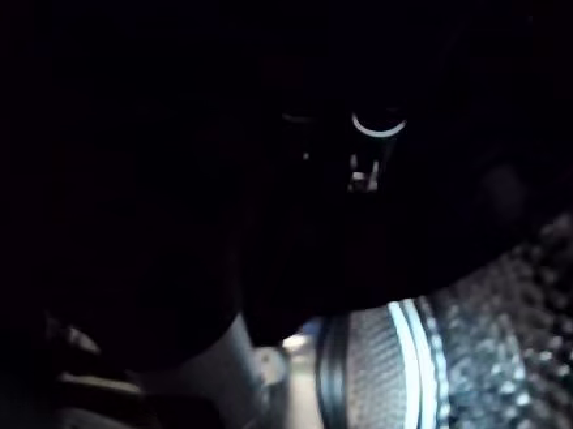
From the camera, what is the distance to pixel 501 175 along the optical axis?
4.13 inches

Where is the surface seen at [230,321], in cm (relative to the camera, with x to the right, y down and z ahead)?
(-1.3, 2.4, 8.9)

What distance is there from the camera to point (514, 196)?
0.107m

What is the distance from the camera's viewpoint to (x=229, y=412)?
0.108 metres

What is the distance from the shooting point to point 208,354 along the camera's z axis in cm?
9.2

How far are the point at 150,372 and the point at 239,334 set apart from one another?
0.072 ft

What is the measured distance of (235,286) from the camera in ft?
0.274

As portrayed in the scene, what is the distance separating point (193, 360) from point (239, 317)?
1.4 centimetres

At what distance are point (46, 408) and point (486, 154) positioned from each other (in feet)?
0.531

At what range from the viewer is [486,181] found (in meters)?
0.106

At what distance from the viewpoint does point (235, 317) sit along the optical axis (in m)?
0.089

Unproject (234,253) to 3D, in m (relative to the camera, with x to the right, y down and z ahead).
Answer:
(-0.010, 0.008, 0.077)

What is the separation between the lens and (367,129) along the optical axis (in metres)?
0.083

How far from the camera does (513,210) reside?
0.355 feet

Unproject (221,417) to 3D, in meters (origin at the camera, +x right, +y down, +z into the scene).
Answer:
(-0.018, 0.056, 0.109)
